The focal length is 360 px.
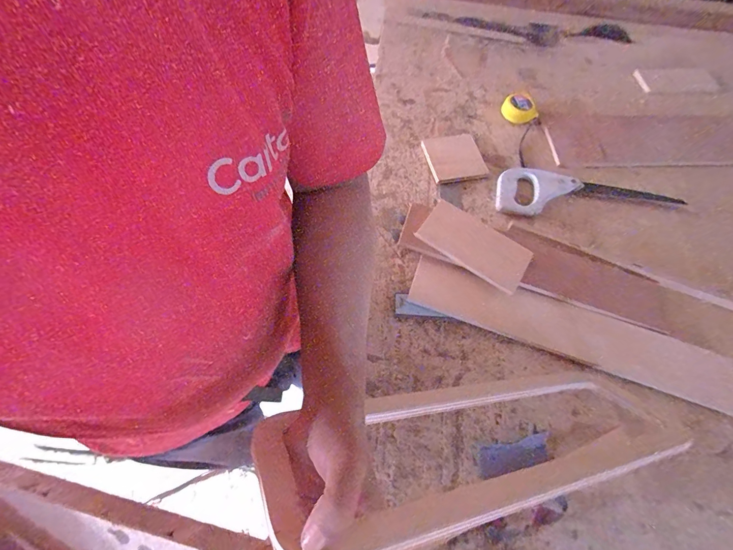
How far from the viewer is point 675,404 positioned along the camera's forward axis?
487mm

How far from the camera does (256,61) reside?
0.33 meters

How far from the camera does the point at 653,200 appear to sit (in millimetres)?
624

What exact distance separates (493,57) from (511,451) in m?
0.80

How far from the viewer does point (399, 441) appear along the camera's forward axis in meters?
0.48

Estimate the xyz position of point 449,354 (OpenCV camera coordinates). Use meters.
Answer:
(0.125, 0.119, 0.538)

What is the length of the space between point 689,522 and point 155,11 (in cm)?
81.7

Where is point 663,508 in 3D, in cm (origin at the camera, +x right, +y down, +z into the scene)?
(37.2, 29.3, 44.9)

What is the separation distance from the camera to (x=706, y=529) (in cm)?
44.4

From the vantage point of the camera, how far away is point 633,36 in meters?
0.76

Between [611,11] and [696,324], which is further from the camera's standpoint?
[611,11]

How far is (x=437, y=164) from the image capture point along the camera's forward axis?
2.222 ft

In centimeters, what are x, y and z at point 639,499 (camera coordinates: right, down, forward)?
(34.3, 28.2, 45.0)

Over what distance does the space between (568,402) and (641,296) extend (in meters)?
0.20

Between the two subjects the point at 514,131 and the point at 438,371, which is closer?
the point at 438,371

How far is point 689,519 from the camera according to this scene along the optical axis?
0.45 metres

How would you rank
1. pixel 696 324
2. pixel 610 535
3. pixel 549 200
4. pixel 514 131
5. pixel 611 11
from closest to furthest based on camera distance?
pixel 610 535 < pixel 696 324 < pixel 549 200 < pixel 514 131 < pixel 611 11

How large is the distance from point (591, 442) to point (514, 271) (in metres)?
0.25

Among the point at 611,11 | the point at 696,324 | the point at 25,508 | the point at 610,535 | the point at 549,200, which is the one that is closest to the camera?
the point at 25,508

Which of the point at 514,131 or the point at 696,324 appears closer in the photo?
the point at 696,324

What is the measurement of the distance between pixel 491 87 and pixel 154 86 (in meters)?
0.67

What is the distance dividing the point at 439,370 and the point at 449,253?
0.582 ft

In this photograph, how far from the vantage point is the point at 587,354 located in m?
0.52
